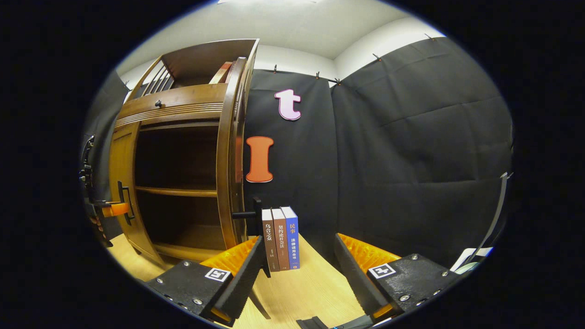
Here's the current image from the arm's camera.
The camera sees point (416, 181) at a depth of 48.8 centimeters.
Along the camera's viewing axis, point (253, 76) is 95.7 centimeters out.
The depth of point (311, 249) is 62.9 centimeters.
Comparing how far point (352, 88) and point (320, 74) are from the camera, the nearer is point (352, 88).
